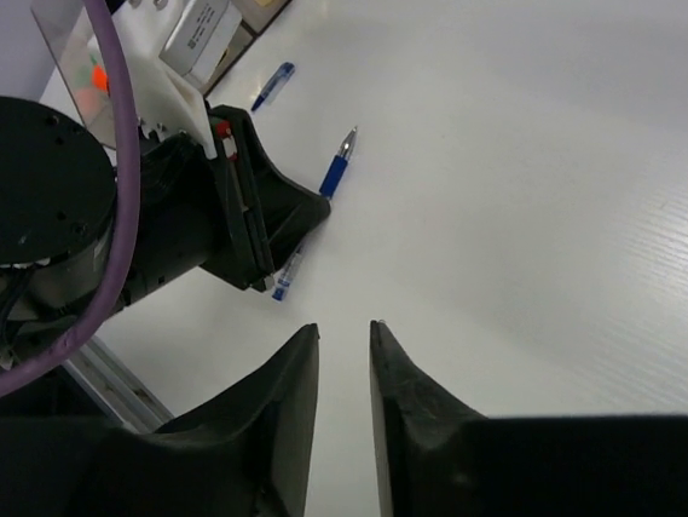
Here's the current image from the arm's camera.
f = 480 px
Is the spot at x=414, y=127 more than 20 centimetres from where the picture was taken? True or false?
=> true
Please tell me the depth of the spot at x=144, y=374 as seen from the camera. [centimetres] A rough figure will do. Answer in a sentence.
=> The camera sees the spot at x=144, y=374 at a depth of 41 centimetres.
Is the spot at x=674, y=126 less than 60 centimetres out from the lens? True or false?
=> true
